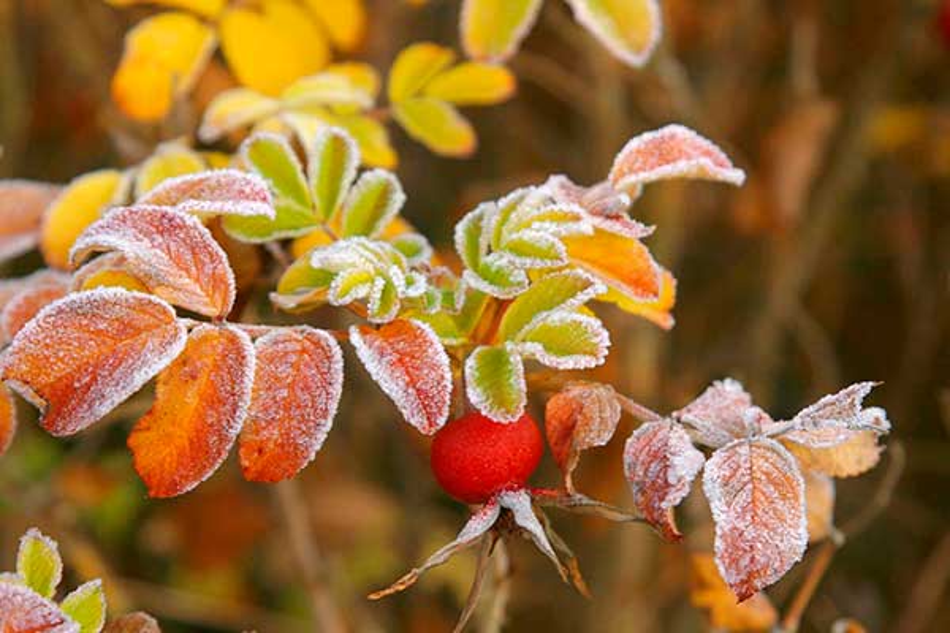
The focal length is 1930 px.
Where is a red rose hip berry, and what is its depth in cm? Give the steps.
Location: (485, 456)
Edge pixels: (433, 467), (543, 442)
Size in the image = √((543 - 433)² + (467 - 442)²) = 113 px
Physical size ≈ 2.2 cm
Distance from the camera = focal length · physical size / size in the image = 1930 · 2.2 / 113 = 37.6 cm
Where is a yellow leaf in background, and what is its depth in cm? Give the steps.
Location: (160, 64)
Edge pixels: (125, 113), (193, 16)
Size in the image = √((193 - 125)² + (113 - 16)²) = 118 px
Physical size ≈ 3.0 cm
Distance from the camera = focal length · physical size / size in the image = 1930 · 3.0 / 118 = 49.1 cm
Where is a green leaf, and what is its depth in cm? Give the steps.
Location: (548, 299)
Edge pixels: (499, 325), (592, 277)
Size in the image = √((592 - 499)² + (325 - 277)²) = 105 px
Physical size ≈ 2.0 cm
Distance from the camera = focal length · physical size / size in the image = 1930 · 2.0 / 105 = 36.8 cm
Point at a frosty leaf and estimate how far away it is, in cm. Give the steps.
Location: (195, 412)
Edge pixels: (152, 496), (236, 329)
Size in the image = √((236 - 152)² + (496 - 329)²) = 187 px
Physical size ≈ 3.4 cm
Distance from the camera = focal length · physical size / size in the image = 1930 · 3.4 / 187 = 35.1 cm
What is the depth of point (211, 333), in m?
0.363
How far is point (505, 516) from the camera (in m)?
0.362
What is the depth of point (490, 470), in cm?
36.3
